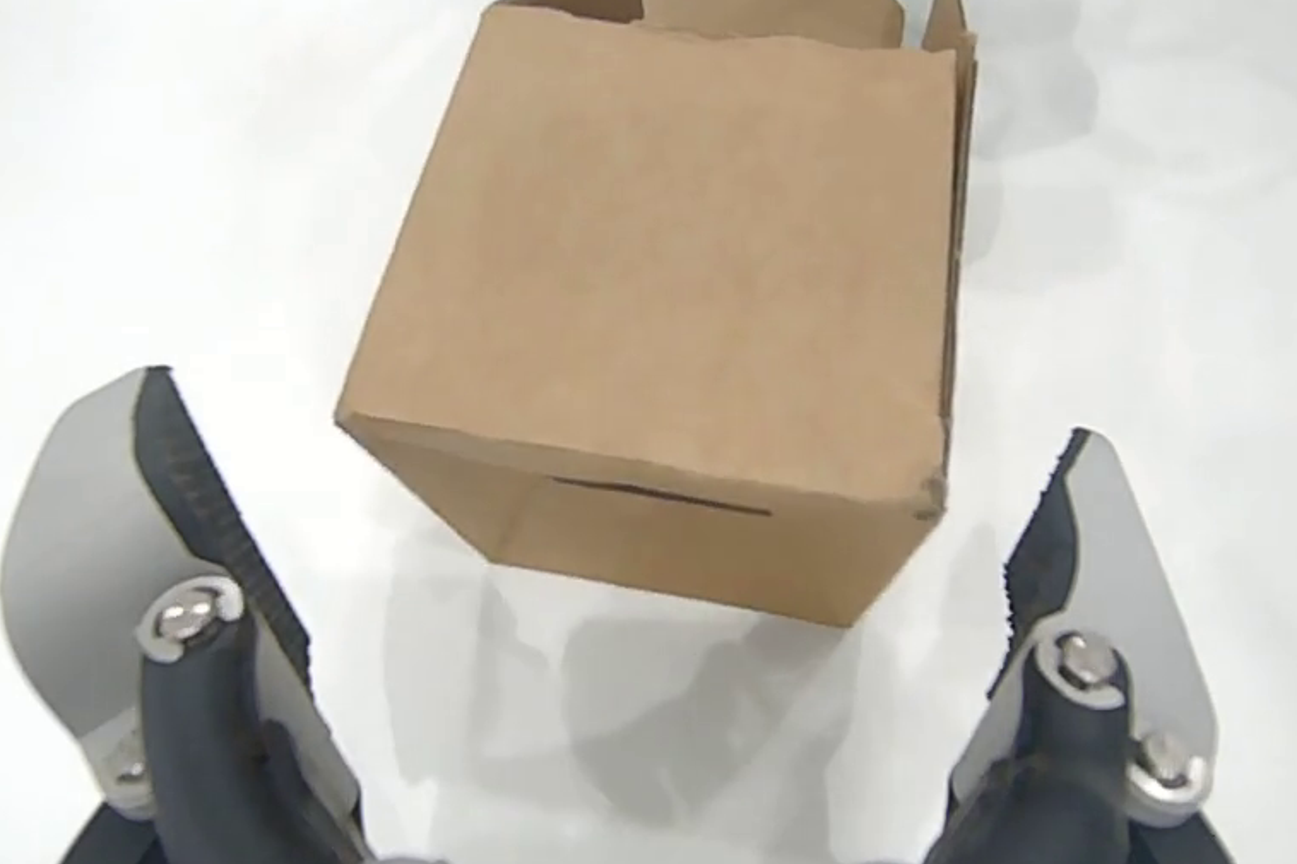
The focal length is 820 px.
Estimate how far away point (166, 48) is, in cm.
26.1
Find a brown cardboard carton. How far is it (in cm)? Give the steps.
Pixel: (663, 327)
Edge pixels: (391, 259), (954, 298)
Apparent span = sqrt((954 - 391)^2 + (298 - 259)^2) = 564 px
Physical span: about 8.0 cm
Distance = focal length * physical span / apparent span = 820 * 8.0 / 564 = 11.6 cm
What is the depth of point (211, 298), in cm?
21.7
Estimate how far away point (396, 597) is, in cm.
17.9
